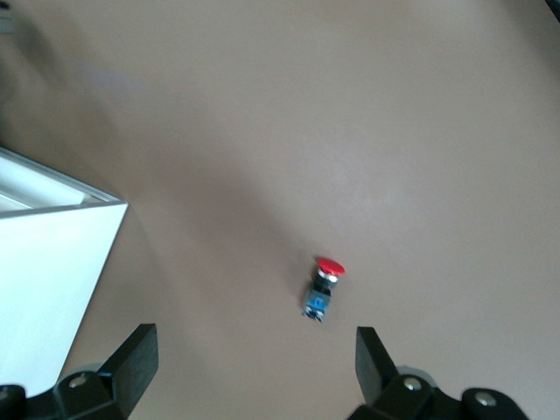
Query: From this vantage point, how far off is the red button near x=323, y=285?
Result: It's roughly 0.447 m from the lens.
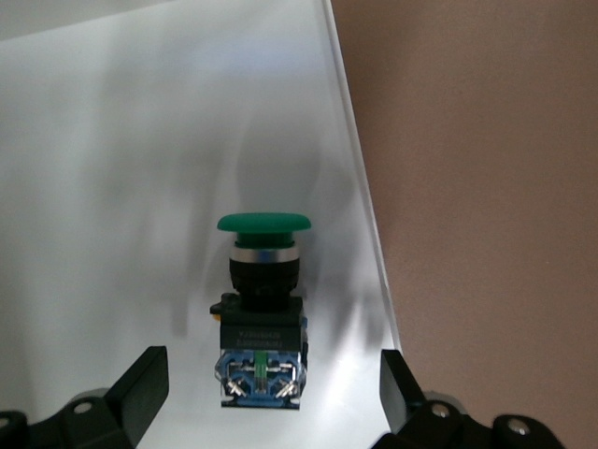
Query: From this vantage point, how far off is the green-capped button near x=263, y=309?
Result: It's roughly 0.151 m from the lens.
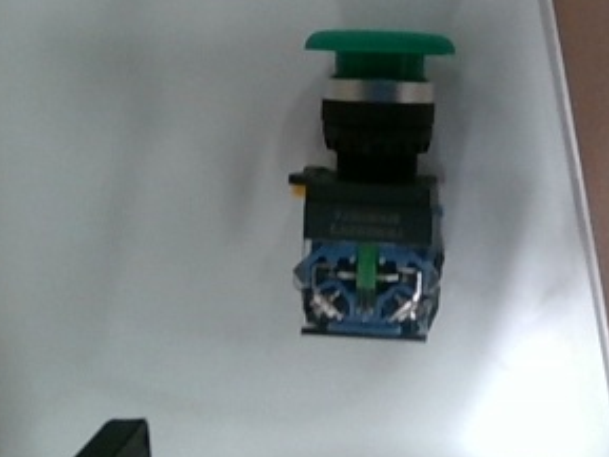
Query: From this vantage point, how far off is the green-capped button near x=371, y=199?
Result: It's roughly 0.209 m from the lens.
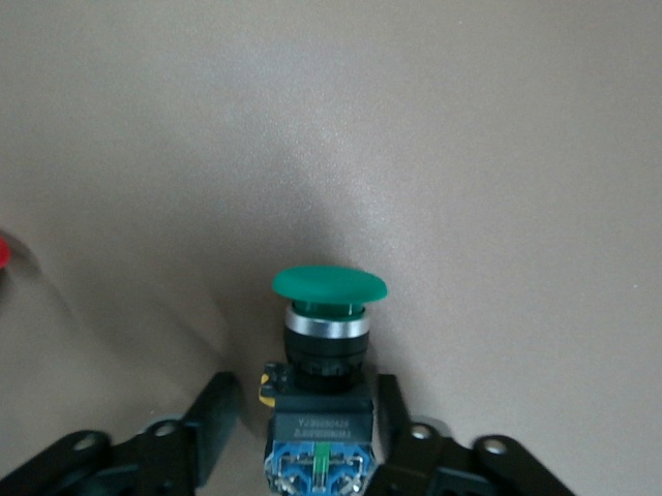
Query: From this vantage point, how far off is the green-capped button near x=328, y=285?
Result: It's roughly 0.128 m from the lens.
